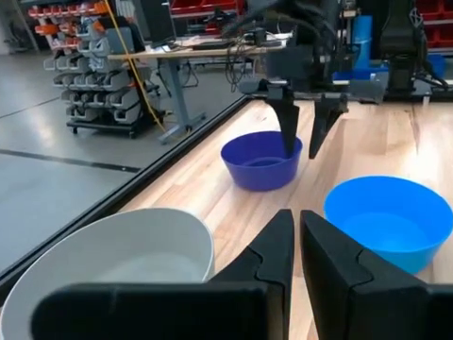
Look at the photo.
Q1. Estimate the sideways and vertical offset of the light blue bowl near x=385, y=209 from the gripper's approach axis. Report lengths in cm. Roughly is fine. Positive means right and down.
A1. (+13, +11)

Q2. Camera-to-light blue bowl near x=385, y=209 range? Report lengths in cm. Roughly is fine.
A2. 36

